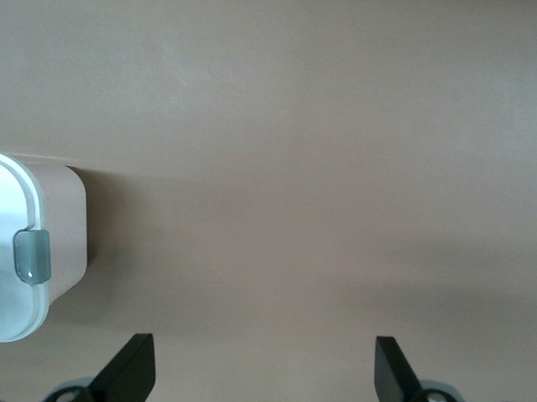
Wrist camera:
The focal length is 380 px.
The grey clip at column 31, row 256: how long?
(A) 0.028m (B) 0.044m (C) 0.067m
(C)
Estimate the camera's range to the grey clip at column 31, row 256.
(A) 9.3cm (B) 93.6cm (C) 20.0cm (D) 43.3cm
(D)
